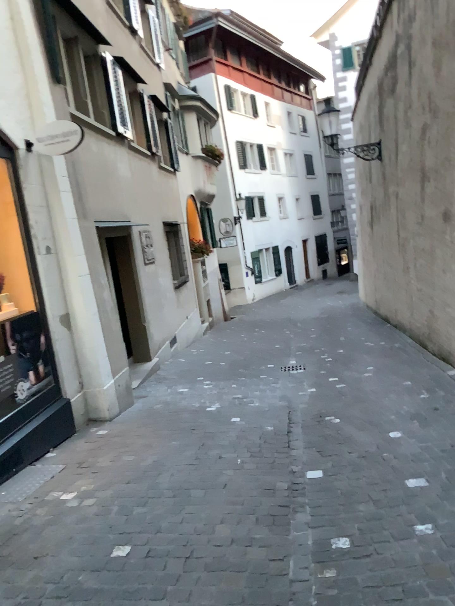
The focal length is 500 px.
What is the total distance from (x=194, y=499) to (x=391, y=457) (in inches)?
51.3

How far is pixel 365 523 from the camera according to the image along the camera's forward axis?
8.30ft

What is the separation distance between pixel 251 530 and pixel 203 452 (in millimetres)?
1235

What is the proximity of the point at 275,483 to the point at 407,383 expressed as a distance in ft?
7.66

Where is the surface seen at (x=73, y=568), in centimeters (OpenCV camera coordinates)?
(-73, 130, 240)

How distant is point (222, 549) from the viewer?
2.46 meters

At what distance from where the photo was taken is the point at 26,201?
176 inches

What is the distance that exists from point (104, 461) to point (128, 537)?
1.18 meters

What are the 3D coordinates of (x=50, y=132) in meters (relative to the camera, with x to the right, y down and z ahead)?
(-1.56, -1.45, 4.45)

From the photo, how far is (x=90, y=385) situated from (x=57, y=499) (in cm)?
188

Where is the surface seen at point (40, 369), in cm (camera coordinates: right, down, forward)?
(-161, 63, 435)

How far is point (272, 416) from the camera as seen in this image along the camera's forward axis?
456 centimetres

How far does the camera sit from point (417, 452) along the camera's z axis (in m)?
3.29

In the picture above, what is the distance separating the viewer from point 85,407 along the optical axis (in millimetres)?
4988

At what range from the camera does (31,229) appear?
14.8 ft

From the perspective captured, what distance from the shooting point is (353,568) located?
2.20m

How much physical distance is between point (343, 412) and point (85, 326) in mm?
2591

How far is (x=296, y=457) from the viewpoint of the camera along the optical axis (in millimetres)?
3539
